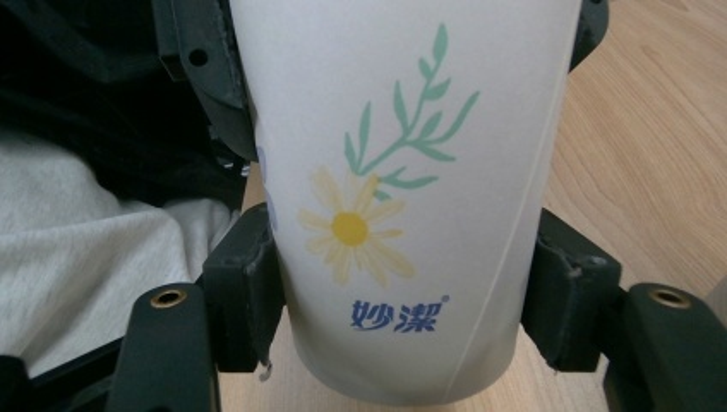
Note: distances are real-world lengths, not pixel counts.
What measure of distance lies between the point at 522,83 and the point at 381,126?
19 millimetres

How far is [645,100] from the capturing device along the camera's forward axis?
0.27 meters

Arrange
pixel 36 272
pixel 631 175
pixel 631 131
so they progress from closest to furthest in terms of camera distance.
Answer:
pixel 36 272 < pixel 631 175 < pixel 631 131

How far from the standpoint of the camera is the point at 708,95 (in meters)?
0.26

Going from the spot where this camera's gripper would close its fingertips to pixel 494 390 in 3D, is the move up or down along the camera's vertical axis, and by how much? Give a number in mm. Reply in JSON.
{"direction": "down", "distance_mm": 82}

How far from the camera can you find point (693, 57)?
0.933 feet

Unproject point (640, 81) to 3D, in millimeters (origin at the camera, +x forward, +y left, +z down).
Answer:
(282, -212, -94)

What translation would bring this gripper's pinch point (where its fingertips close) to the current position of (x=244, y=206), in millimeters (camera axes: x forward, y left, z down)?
(190, 105, -6)

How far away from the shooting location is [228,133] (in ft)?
0.29

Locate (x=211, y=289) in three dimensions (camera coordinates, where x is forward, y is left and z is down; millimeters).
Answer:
(63, 26, 14)

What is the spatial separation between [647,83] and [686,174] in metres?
0.09

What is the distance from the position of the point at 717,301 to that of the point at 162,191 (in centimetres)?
37.3

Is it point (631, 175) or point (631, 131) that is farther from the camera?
point (631, 131)

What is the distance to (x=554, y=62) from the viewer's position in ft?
0.17

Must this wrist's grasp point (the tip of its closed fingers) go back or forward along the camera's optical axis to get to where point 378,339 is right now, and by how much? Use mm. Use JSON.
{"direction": "back", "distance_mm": 47}

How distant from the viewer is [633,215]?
215mm

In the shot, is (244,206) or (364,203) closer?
(364,203)

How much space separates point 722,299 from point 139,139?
1.222ft

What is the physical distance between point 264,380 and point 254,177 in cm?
17.1

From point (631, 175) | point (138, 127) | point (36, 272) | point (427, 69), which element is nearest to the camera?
point (427, 69)

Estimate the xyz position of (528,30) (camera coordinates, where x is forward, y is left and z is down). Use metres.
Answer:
(0.046, -0.021, -0.022)

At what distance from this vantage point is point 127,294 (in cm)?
21.4

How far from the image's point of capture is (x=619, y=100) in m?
0.28

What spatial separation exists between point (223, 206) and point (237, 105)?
0.902ft

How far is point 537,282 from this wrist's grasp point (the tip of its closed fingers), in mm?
48

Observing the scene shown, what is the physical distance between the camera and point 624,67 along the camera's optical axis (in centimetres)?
29.6

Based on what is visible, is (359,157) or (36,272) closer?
(359,157)
